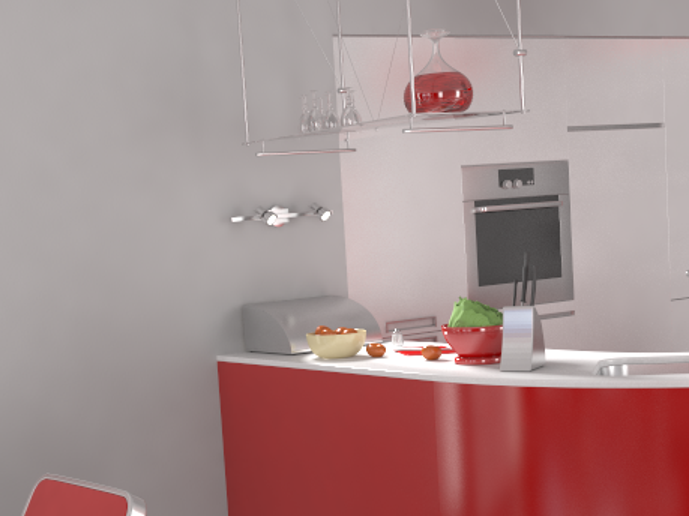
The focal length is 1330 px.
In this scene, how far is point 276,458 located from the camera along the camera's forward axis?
4556mm

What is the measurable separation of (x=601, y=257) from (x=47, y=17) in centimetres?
273

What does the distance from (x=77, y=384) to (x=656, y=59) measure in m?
3.13

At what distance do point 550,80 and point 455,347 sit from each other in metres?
2.11

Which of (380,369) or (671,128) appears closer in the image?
(380,369)

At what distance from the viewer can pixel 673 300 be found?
6.28 m

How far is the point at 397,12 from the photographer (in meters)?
5.35

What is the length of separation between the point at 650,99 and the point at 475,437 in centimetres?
288

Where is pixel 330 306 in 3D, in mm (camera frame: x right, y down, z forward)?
(-50, 179, 4910)

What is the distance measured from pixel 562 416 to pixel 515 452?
0.58ft

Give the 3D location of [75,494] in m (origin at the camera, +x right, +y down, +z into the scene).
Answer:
(-0.54, 0.47, 2.62)

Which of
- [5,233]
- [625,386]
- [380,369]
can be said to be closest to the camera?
[625,386]

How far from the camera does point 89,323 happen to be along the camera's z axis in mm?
4532

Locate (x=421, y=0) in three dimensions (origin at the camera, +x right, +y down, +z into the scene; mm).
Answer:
(290, -1003, 5420)

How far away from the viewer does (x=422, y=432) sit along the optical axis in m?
3.92

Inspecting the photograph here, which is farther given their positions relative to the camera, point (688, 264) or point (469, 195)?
point (688, 264)

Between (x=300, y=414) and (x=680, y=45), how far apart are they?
2.88 metres

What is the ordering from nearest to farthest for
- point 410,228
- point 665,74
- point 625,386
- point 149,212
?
1. point 625,386
2. point 149,212
3. point 410,228
4. point 665,74

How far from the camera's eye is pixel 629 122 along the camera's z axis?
6.11m

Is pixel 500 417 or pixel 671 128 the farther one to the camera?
pixel 671 128

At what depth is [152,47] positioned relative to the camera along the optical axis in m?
4.70

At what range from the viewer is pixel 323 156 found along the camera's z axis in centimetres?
513

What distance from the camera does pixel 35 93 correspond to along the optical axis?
14.5 feet
